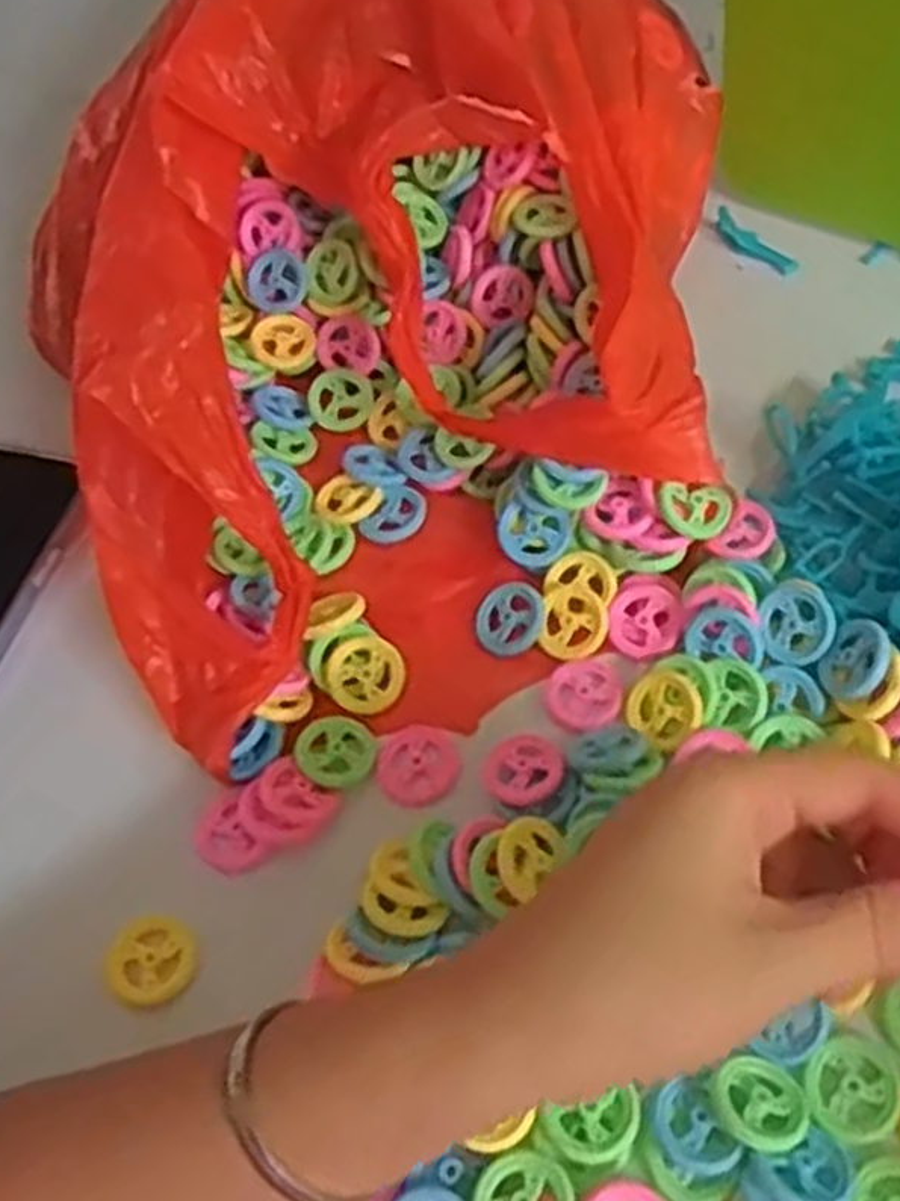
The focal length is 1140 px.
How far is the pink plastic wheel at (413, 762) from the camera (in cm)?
42.3
